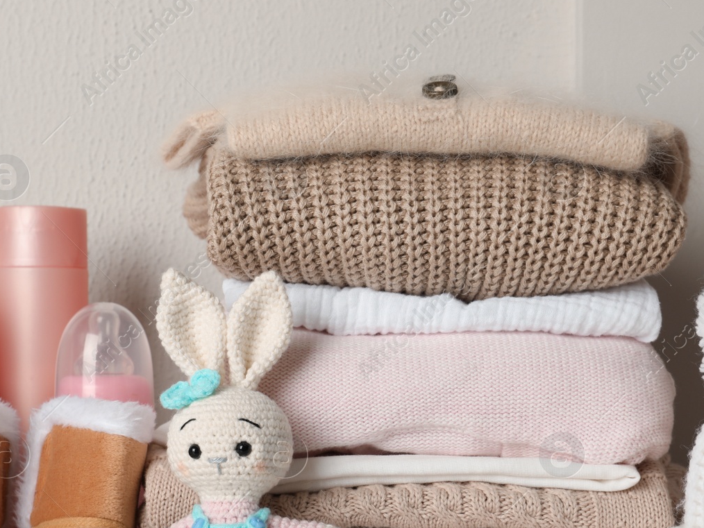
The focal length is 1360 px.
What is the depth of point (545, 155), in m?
0.80
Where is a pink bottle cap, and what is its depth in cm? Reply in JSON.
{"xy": [39, 236], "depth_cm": 87.6}
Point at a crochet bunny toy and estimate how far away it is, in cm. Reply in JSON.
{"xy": [230, 475], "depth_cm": 73.2}
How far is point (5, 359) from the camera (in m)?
0.88
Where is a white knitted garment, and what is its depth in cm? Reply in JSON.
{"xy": [469, 315], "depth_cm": 81.0}
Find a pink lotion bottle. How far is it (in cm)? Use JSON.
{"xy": [32, 297], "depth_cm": 87.6}
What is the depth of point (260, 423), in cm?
73.9
